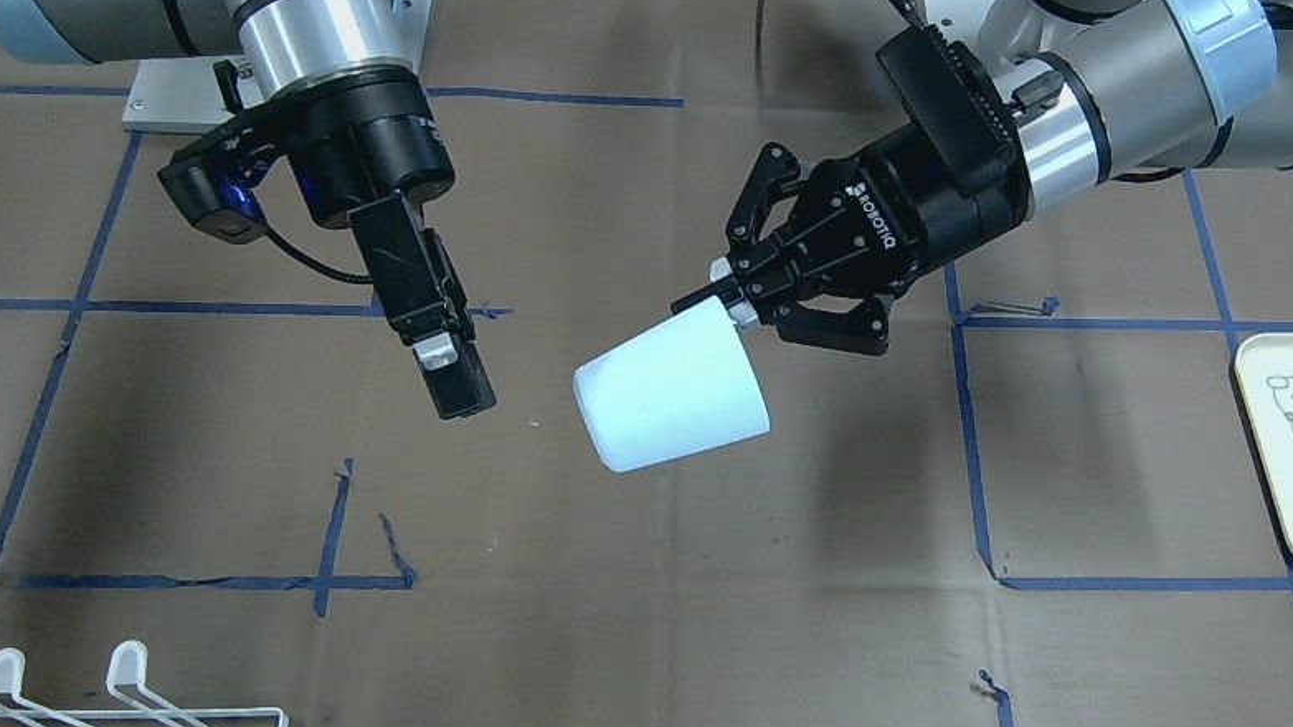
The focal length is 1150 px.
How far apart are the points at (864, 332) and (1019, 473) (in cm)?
37.5
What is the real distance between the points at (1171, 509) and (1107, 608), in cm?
10.6
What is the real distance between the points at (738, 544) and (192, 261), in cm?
53.1
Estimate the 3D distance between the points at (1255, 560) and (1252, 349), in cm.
19.7
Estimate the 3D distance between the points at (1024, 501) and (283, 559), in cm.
56.2
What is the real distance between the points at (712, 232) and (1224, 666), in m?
0.54
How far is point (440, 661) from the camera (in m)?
0.82
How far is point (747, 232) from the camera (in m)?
0.61
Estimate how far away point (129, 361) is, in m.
0.92
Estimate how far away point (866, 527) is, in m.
0.89
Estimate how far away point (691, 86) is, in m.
1.10
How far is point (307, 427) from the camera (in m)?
0.90
